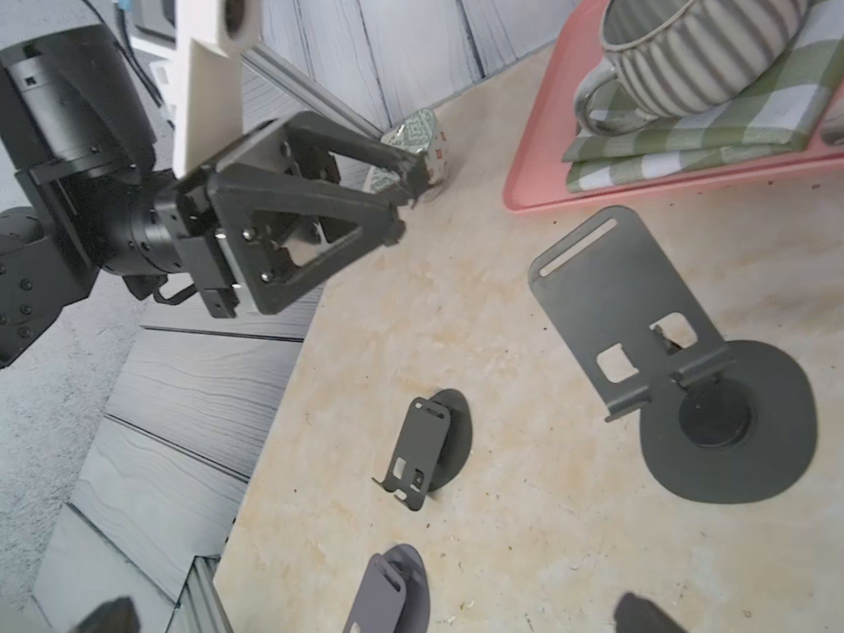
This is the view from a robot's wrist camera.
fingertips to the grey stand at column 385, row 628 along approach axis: 182 mm
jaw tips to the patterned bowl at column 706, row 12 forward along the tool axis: 238 mm
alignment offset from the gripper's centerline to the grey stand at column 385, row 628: 4 mm right / 272 mm down
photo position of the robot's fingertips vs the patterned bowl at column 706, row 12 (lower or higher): lower
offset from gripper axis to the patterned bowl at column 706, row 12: 168 mm right / 109 mm up
